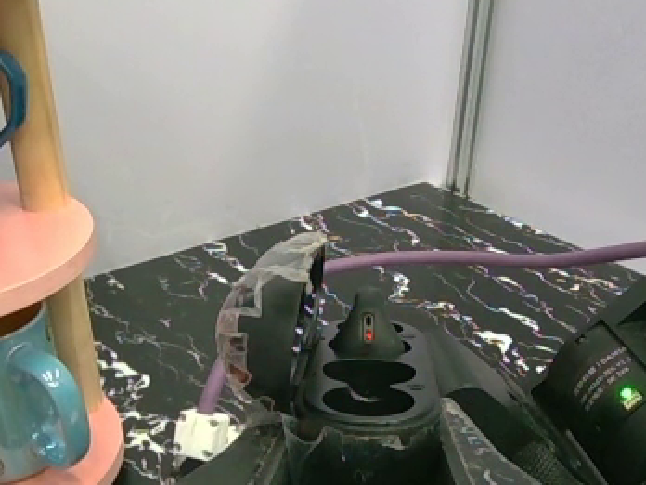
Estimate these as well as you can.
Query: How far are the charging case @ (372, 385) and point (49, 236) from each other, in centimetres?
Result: about 37.0 centimetres
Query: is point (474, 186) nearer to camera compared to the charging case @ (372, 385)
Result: no
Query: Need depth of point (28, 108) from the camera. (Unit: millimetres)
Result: about 454 millimetres
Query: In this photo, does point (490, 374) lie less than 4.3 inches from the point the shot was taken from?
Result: no
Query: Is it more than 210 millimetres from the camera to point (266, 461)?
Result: no
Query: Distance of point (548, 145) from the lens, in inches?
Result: about 39.3 inches
